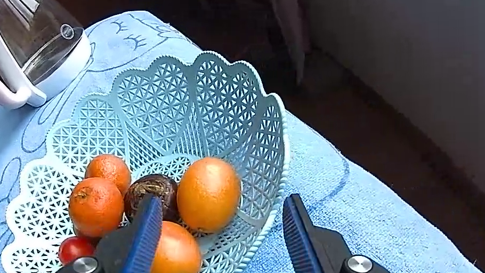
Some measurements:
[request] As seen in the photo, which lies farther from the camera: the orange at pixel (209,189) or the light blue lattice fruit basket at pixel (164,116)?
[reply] light blue lattice fruit basket
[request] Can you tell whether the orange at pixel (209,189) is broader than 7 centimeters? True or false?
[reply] False
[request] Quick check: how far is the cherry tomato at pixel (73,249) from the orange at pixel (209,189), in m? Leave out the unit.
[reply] 0.103
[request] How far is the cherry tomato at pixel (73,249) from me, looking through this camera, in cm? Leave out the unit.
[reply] 18.9
